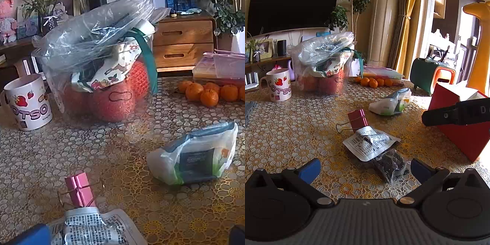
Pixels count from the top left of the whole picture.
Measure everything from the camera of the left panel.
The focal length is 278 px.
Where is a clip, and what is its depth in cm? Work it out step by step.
Location: (80, 189)
Endpoints: (75, 175), (77, 207)
Apparent size = √((77 - 75)² + (207 - 175)²) = 32 px
Actual size ≈ 3.5 cm
Depth = focal length · actual size / apparent size = 278 · 3.5 / 32 = 30.4 cm
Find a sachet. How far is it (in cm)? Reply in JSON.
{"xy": [91, 235], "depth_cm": 26.4}
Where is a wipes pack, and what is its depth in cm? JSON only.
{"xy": [193, 156], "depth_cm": 30.7}
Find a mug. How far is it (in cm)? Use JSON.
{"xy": [30, 105], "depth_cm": 49.0}
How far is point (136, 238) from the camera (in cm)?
27.6
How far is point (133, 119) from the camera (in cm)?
48.9
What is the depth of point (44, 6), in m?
1.697
